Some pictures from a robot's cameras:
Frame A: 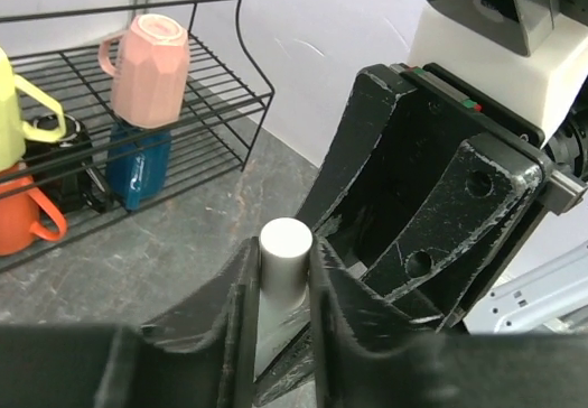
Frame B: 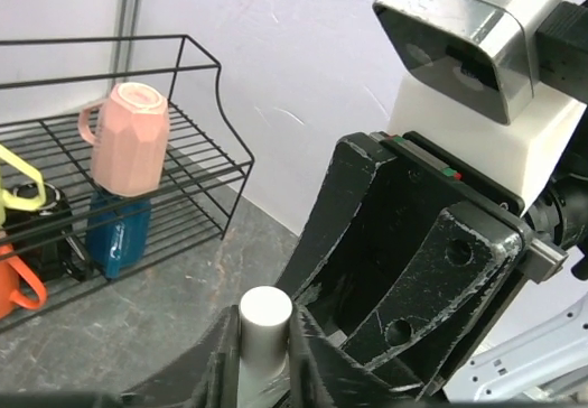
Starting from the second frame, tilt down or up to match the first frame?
Down.
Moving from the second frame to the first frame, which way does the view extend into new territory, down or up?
Down.
